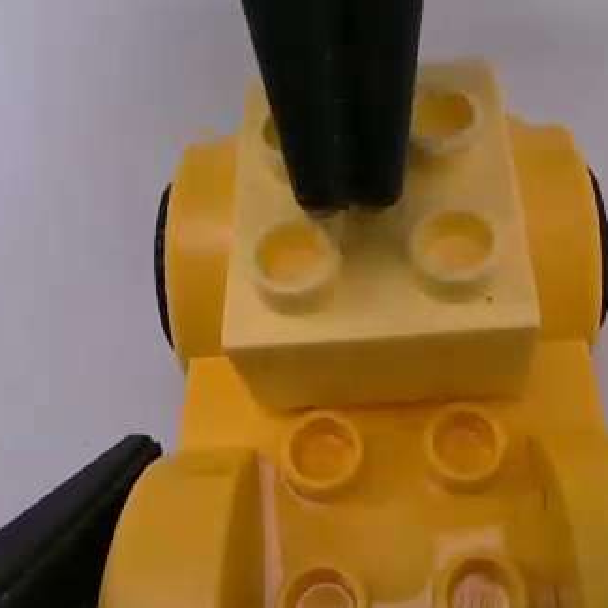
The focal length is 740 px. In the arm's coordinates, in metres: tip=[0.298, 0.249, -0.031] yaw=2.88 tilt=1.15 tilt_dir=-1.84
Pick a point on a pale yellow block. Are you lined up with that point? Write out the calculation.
Pale yellow block: at (381, 368)
Going straight down, the gripper lands at: (401, 473)
Offset right in the picture ≈ -0.002 m
Offset up in the picture ≈ 0.005 m
Picture right, in the arm's axes = (cos(yaw), sin(yaw)) = (cos(2.88), sin(2.88)) = (-0.966, 0.259)
Picture up, in the arm's axes = (-sin(yaw), cos(yaw)) = (-0.259, -0.966)
Move = offset right * picture right + offset up * picture up = -0.002 * (-0.966, 0.259) + 0.005 * (-0.259, -0.966) = (0.001, -0.005) m
New position = tip + move = (0.298, 0.249) + (0.001, -0.005) = (0.299, 0.244) m
Distance to move = sqrt(0.001^2 + (-0.005)^2) = 0.005 m
Lined up (within 0.02 m)? 0.005 < 0.02, so yes
